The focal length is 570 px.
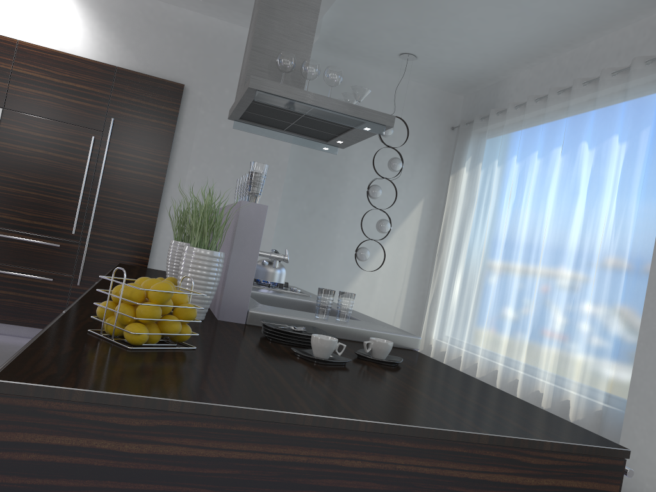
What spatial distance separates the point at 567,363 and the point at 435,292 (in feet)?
7.55

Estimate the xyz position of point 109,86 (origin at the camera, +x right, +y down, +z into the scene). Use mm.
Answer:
(-1943, -1420, 5046)

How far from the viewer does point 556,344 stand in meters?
4.55

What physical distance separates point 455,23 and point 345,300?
149 inches

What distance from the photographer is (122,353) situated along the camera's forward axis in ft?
4.05

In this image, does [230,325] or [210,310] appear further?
[210,310]

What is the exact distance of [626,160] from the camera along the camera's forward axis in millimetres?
4239

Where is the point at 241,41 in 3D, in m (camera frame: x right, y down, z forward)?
(-0.83, -1.96, 5.43)

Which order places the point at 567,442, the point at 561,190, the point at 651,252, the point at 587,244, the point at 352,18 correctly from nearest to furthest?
the point at 567,442, the point at 651,252, the point at 587,244, the point at 561,190, the point at 352,18

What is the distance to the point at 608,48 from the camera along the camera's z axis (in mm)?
4802

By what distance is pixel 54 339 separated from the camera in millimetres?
1249

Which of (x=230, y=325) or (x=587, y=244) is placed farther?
(x=587, y=244)

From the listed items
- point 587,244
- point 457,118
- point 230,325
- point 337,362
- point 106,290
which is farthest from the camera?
point 457,118

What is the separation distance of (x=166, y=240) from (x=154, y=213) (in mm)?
278

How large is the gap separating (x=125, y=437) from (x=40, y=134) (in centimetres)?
466

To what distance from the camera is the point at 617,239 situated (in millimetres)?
4209

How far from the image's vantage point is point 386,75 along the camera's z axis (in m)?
6.80

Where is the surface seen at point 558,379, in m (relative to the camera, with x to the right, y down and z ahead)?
(1.82, 1.06, 4.49)

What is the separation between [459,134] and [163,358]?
6.06 m

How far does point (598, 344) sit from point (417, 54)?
350cm

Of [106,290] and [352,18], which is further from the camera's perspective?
[352,18]

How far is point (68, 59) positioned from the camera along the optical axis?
4.94 metres

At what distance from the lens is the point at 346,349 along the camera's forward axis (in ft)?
6.41
